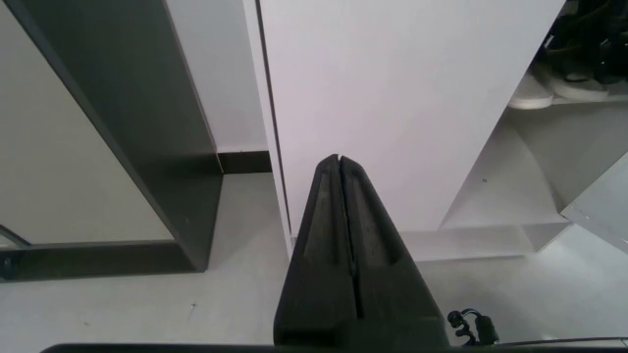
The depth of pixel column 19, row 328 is 51.0cm.
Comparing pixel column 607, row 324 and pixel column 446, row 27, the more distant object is pixel column 607, row 324.
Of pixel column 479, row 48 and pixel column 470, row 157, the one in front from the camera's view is pixel column 479, row 48.
